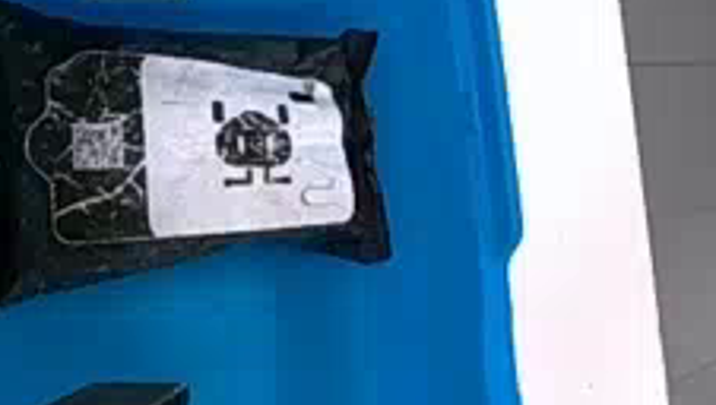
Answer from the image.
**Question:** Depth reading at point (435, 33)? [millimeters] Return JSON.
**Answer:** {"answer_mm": 241}

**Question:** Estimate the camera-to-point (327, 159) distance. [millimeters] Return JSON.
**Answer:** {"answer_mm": 235}

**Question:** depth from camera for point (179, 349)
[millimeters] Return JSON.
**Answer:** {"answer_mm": 251}

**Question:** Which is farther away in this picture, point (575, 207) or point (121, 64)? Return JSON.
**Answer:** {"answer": "point (575, 207)"}

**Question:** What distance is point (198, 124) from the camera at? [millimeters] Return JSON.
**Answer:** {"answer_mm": 215}

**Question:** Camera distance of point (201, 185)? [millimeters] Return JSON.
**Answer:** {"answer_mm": 215}

